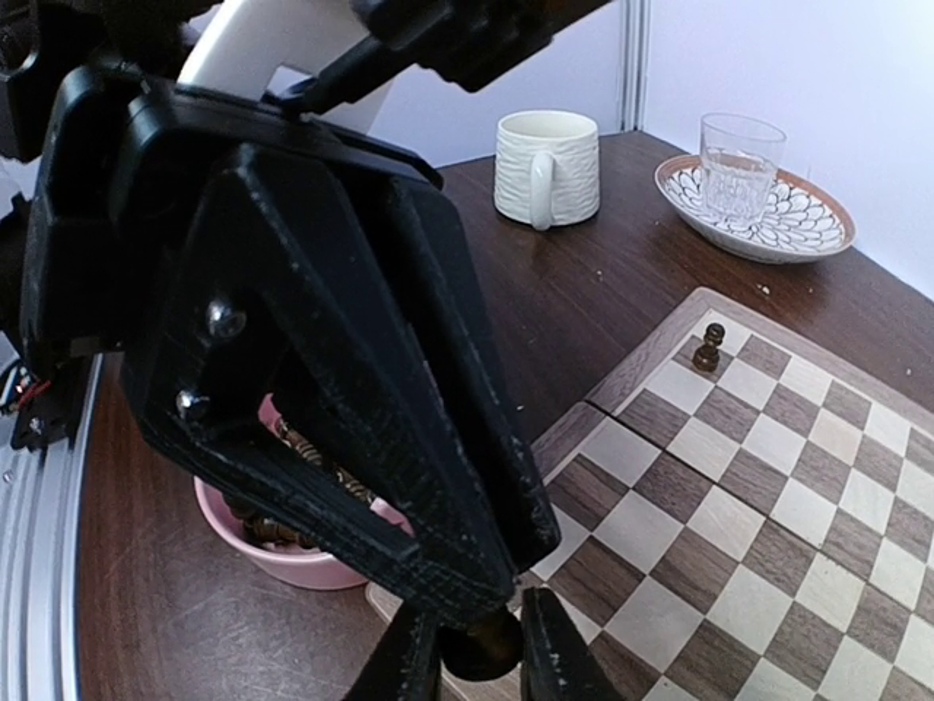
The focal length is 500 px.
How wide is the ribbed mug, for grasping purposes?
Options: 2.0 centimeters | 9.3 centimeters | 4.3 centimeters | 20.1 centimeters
9.3 centimeters
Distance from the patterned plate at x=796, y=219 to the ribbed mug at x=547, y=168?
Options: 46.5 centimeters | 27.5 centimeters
27.5 centimeters
